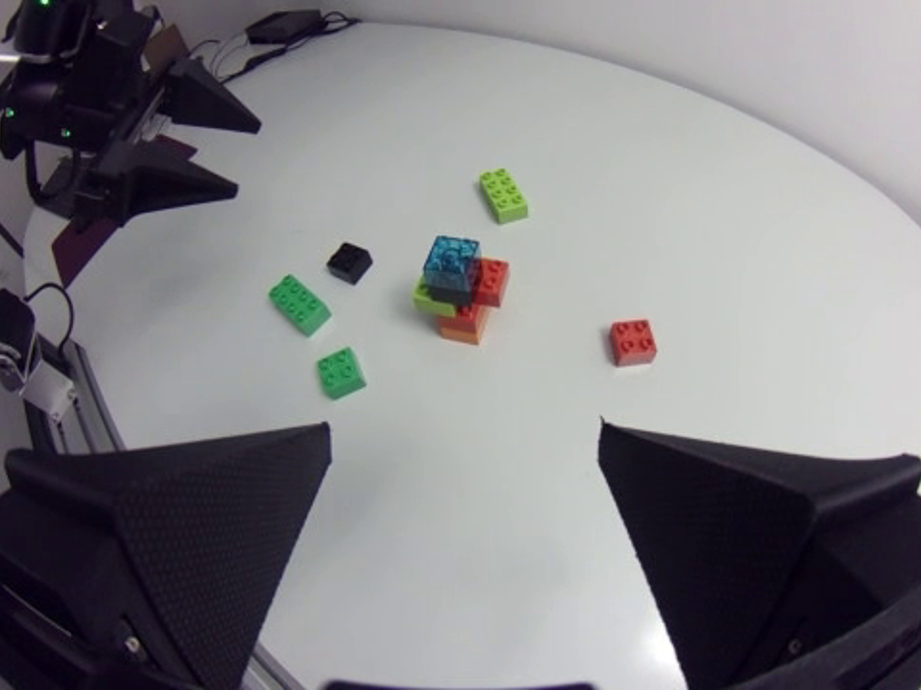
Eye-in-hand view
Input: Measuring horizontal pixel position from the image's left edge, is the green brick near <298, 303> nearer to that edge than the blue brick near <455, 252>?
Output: yes
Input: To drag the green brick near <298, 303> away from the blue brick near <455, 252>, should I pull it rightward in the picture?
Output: no
